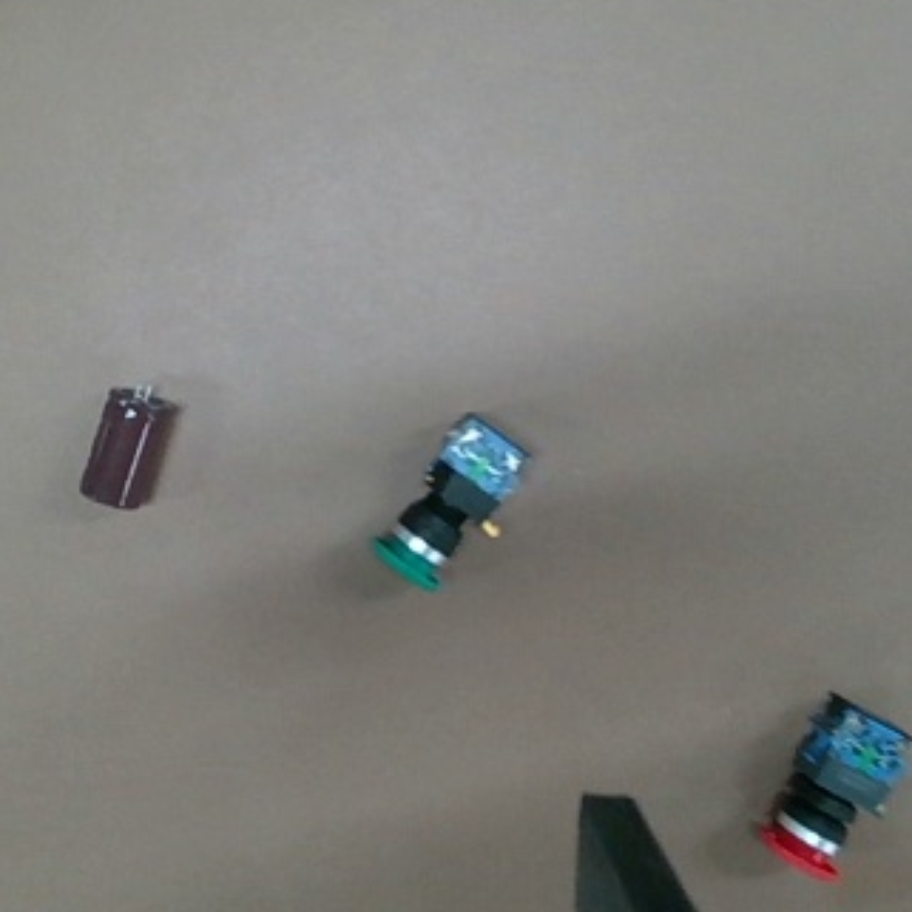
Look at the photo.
the dark capacitor located at (137, 424) grip opening: 3.4 centimetres
the dark capacitor located at (137, 424) z distance from camera: 50.1 centimetres
the dark capacitor located at (137, 424) longest dimension: 5.6 centimetres
